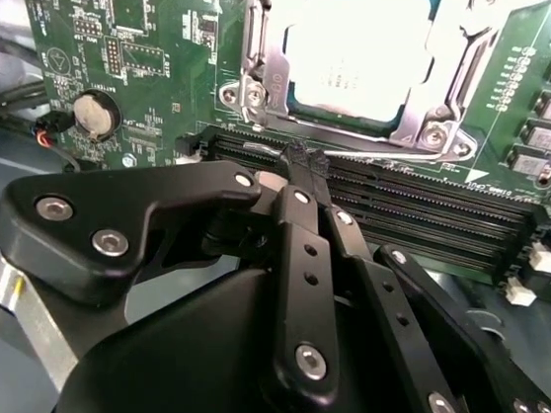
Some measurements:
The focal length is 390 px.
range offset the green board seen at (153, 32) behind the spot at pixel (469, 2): 0.038 m
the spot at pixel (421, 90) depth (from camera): 0.134 m
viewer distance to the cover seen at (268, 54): 0.142 m
